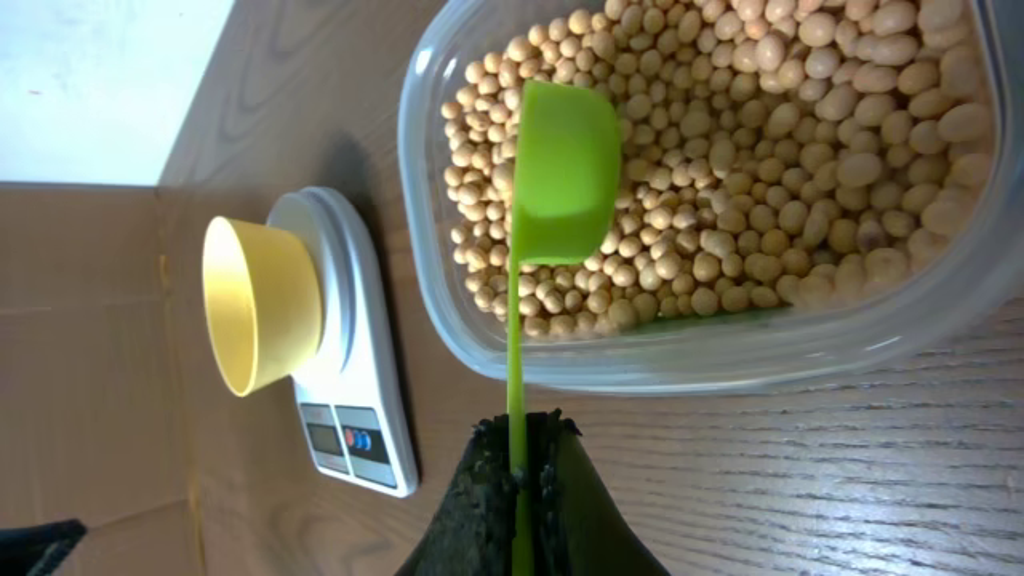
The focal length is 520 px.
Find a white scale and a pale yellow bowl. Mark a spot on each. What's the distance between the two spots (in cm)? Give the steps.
White scale: pixel (346, 381), depth: about 35.8 cm
Pale yellow bowl: pixel (261, 287), depth: about 30.2 cm
Gap across the image: about 7.3 cm
Depth gap = 35.8 - 30.2 = 5.6 cm
Distance = sqrt(gap across the image^2 + depth gap^2) = sqrt(7.3^2 + 5.6^2) = 9.2 cm
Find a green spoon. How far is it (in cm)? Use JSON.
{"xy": [567, 157], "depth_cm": 12.1}
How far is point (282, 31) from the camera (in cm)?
45.1
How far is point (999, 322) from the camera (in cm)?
12.5
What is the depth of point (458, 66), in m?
0.169
